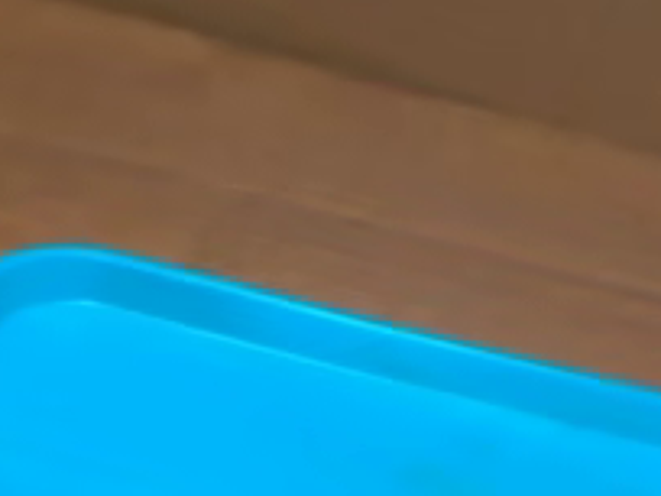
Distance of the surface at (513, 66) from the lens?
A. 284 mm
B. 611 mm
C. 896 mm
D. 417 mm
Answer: B. 611 mm
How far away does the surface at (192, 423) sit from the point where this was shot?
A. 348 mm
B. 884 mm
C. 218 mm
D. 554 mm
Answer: A. 348 mm
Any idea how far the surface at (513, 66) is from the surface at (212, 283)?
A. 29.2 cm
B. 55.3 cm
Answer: A. 29.2 cm
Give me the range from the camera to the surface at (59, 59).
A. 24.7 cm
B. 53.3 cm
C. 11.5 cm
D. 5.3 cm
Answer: B. 53.3 cm
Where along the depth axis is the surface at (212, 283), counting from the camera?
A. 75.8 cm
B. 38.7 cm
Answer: B. 38.7 cm
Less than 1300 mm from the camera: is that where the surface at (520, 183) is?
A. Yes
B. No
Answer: A. Yes
